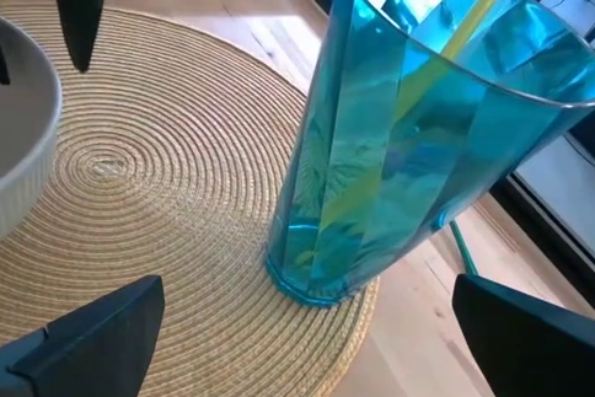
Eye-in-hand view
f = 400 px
Give me the range from the camera to the blue tumbler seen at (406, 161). Use millimetres.
132 millimetres

Is the blue tumbler on the left or right of the gripper as seen in the photo?
Right

